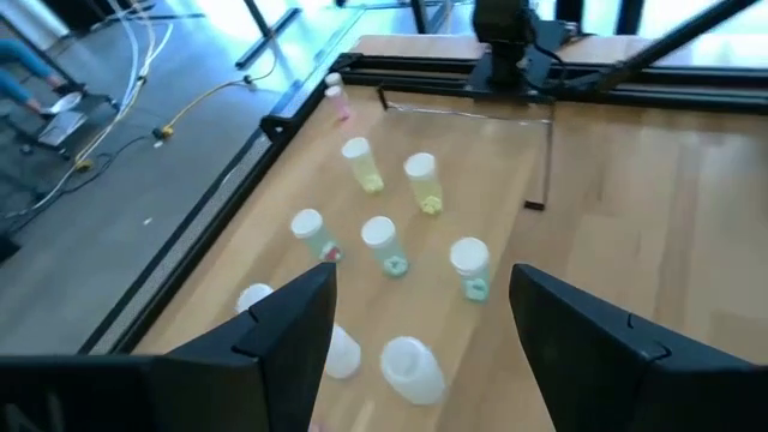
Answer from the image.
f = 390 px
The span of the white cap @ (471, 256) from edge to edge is 2.6 centimeters.
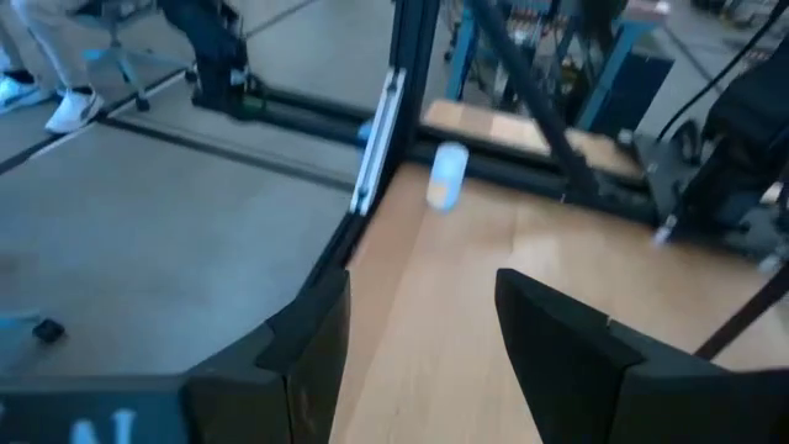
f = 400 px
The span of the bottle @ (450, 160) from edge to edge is 3.3 centimeters.
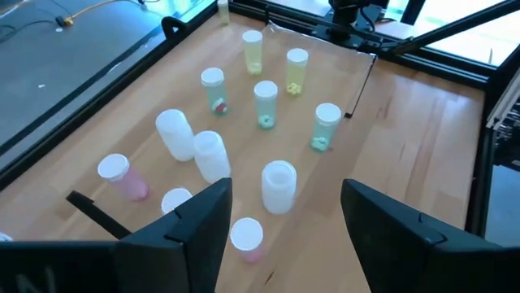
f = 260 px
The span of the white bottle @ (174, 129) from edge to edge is 3.1 centimeters.
